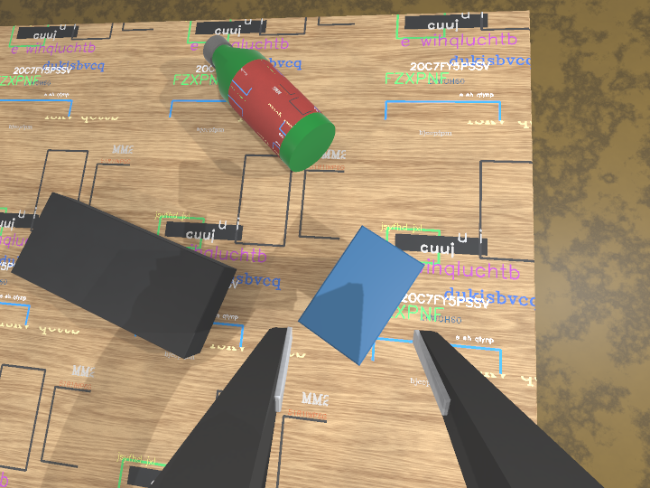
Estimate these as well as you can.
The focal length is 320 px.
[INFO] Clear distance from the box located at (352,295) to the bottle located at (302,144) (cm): 10.8 centimetres
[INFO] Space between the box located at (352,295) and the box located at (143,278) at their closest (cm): 10.3 centimetres
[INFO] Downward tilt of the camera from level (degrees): 79 deg
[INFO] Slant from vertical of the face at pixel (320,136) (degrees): 0 deg
